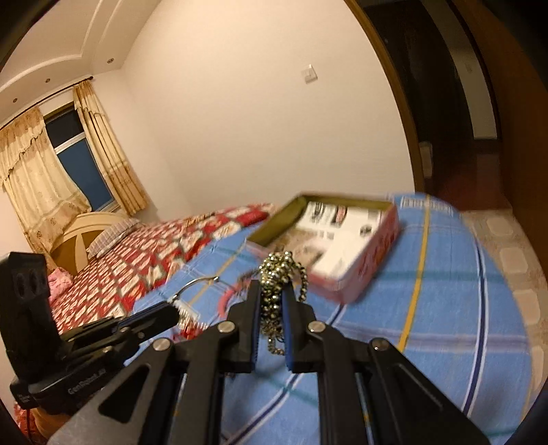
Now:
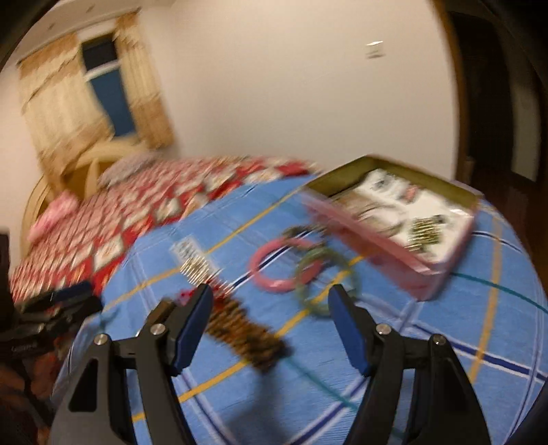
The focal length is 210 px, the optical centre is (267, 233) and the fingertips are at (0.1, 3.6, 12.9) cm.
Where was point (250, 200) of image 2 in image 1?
[217, 254]
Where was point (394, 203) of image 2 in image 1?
[325, 229]
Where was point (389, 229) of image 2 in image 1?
[318, 255]
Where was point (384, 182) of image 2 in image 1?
[317, 212]
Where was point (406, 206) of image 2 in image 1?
[335, 228]
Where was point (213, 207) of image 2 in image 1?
[190, 266]
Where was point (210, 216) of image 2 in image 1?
[188, 274]
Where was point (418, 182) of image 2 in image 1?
[343, 204]
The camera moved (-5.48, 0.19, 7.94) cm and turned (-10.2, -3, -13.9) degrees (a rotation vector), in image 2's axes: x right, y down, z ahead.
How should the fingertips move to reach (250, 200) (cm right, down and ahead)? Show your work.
Match in image 1: (217, 254)
Lens distortion: too large to triangulate
Depth ≈ 35.2 cm
Right of the camera = (x − centre x) × depth / focal length = (250 − 267) × 35.2 / 210 = -2.8 cm
Down from the camera = (y − centre y) × depth / focal length = (200 − 233) × 35.2 / 210 = -5.5 cm
Offset = (right, down, depth) − fingertips = (-2.8, -5.5, 35.2) − (0.1, 3.6, 12.9) = (-2.9, -9.1, 22.3) cm
Between the fingers? no
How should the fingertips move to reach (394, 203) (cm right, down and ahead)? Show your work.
Match in image 1: (325, 229)
Lens distortion: too large to triangulate
Depth ≈ 25.4 cm
Right of the camera ≈ 17.8 cm
Down from the camera ≈ -4.3 cm
Offset = (right, down, depth) − fingertips = (17.8, -4.3, 25.4) − (0.1, 3.6, 12.9) = (17.7, -7.9, 12.5) cm
Between the fingers? no
